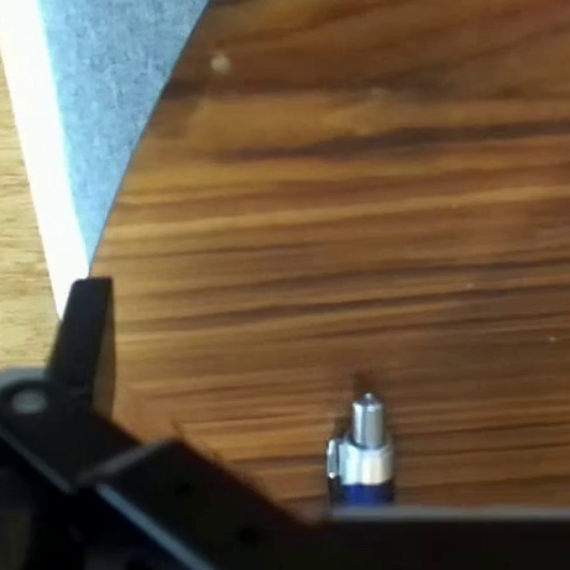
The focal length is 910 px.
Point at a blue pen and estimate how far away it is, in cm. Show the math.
Pixel: (362, 444)
Opposite edges: (327, 449), (392, 449)
Span in the image = 392 − 327 = 65 px
Real span ≈ 1.6 cm
Depth = focal length × real span / span in the image = 910 × 1.6 / 65 = 22.4 cm
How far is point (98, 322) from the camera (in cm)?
13.9
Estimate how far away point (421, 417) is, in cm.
22.0
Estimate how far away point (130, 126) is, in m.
0.696
